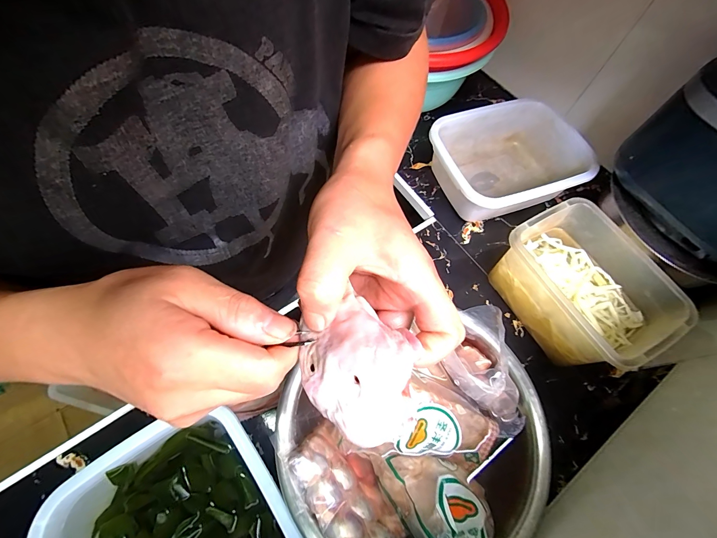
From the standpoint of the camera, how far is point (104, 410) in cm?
104.4

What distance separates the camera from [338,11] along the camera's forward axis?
0.743 feet

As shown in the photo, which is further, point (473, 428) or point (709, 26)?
point (709, 26)

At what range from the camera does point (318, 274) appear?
15.7 cm

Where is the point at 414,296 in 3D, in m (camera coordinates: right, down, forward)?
(0.030, 0.015, 0.173)

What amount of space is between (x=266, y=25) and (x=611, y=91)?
0.93 meters

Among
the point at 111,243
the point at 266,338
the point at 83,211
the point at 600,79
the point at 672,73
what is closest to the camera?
the point at 266,338

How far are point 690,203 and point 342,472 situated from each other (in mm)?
610

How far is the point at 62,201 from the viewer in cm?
18.1

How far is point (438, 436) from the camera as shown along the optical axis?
1.362 feet

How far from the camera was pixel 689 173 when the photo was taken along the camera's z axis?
17.88 inches

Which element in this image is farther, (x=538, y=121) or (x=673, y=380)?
(x=538, y=121)

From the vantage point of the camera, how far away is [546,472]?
0.40 metres

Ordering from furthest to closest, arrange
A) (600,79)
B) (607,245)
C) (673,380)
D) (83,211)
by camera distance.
(600,79) → (607,245) → (673,380) → (83,211)

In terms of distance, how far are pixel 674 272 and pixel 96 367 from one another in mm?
699

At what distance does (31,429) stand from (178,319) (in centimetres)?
163.0

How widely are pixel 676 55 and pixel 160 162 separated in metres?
0.93

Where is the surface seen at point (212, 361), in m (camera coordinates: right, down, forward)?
(-0.065, 0.041, 0.142)

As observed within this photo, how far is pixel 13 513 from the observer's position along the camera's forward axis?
45.9 centimetres

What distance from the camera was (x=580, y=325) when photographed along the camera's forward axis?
465mm

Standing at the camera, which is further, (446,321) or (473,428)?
(473,428)

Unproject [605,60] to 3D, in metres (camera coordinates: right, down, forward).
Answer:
(0.588, -0.496, 0.780)

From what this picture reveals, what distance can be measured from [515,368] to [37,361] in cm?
49.8
